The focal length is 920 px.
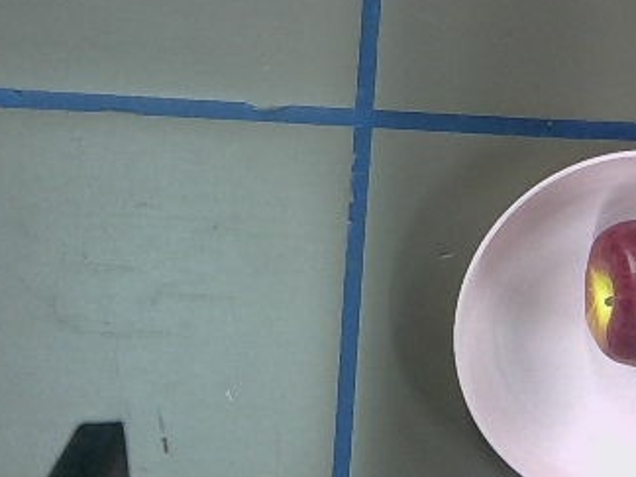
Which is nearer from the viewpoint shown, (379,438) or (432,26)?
(432,26)

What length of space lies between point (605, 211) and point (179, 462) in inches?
10.88

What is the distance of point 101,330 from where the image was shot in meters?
0.518

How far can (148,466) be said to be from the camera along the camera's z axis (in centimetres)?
53.0

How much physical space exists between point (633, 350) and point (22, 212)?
328 millimetres

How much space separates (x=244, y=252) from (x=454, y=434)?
15.8 centimetres

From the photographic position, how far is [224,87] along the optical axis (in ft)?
1.618

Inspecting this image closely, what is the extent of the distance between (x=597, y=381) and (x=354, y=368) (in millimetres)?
135

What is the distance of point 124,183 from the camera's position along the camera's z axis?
19.83 inches

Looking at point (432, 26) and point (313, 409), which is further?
point (313, 409)

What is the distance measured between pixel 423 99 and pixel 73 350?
0.785ft

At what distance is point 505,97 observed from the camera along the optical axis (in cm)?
48.9

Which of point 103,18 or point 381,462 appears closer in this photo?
point 103,18

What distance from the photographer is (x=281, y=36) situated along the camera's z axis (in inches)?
19.20

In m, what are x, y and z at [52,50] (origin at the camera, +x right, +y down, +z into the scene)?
(-0.142, -0.101, 0.493)

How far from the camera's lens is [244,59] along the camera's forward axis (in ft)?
1.609

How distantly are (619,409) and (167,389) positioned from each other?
0.253 metres

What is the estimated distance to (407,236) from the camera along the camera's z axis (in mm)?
504

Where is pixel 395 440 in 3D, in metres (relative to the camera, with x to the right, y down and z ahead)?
(0.044, 0.115, 0.523)

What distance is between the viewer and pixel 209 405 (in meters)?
0.523

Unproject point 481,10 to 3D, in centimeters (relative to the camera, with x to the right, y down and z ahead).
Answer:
(8.7, -12.1, 48.2)
